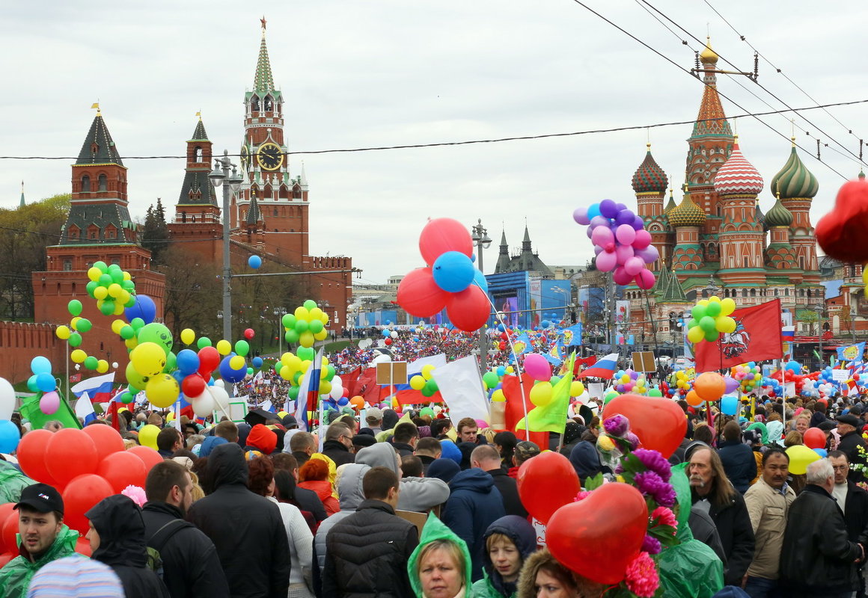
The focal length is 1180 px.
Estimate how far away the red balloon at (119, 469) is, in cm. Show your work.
Endpoints: (99, 475), (143, 461)
Physical size ≈ 23.3 cm
Apparent size = √((143 - 99)² + (475 - 461)²) = 46 px
Depth = focal length · physical size / apparent size = 1180 · 23.3 / 46 = 597.7 cm
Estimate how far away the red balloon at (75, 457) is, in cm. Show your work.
Endpoints: (65, 428), (65, 486)
Physical size ≈ 28.5 cm
Apparent size = 486 - 428 = 58 px
Depth = focal length · physical size / apparent size = 1180 · 28.5 / 58 = 579.8 cm
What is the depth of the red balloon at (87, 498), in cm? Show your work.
Endpoints: (102, 477), (66, 524)
Physical size ≈ 28.0 cm
Apparent size = √((102 - 66)² + (524 - 477)²) = 59 px
Depth = focal length · physical size / apparent size = 1180 · 28.0 / 59 = 560.0 cm
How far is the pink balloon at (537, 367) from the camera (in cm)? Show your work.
Endpoints: (523, 367), (551, 367)
Physical size ≈ 28.3 cm
Apparent size = 551 - 523 = 28 px
Depth = focal length · physical size / apparent size = 1180 · 28.3 / 28 = 1192.6 cm
